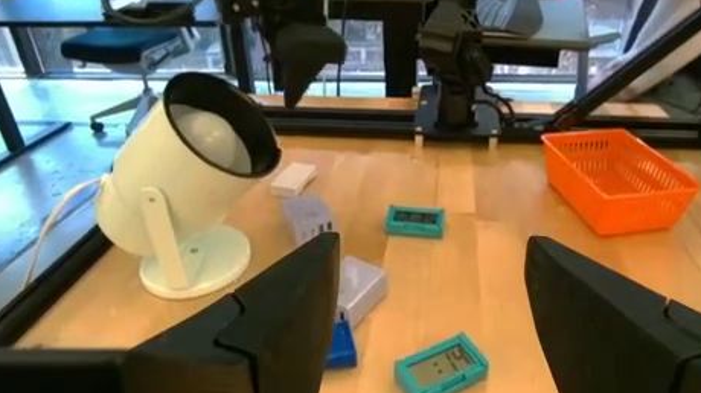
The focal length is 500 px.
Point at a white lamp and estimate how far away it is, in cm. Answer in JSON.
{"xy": [200, 150], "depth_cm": 40.4}
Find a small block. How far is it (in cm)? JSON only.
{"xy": [294, 178], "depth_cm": 61.9}
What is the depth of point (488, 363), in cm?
37.9
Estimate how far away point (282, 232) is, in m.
0.54
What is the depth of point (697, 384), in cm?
5.5
